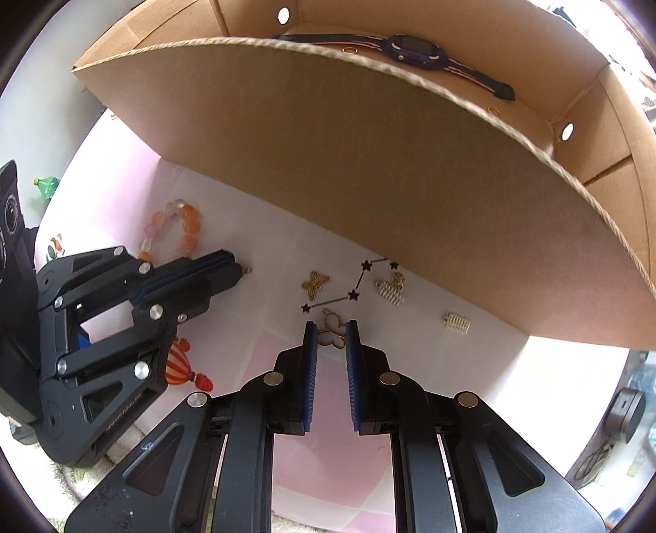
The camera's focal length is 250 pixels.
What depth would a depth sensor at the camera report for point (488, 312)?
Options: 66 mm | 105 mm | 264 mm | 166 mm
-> 166 mm
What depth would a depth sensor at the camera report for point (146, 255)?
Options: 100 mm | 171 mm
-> 171 mm
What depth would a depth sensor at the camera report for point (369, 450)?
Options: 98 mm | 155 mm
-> 155 mm
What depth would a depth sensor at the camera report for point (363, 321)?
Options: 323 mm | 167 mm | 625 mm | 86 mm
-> 167 mm
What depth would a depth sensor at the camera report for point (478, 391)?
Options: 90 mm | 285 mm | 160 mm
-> 160 mm
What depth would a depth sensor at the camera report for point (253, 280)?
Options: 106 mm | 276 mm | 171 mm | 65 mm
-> 171 mm
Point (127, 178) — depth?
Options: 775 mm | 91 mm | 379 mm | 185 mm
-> 185 mm
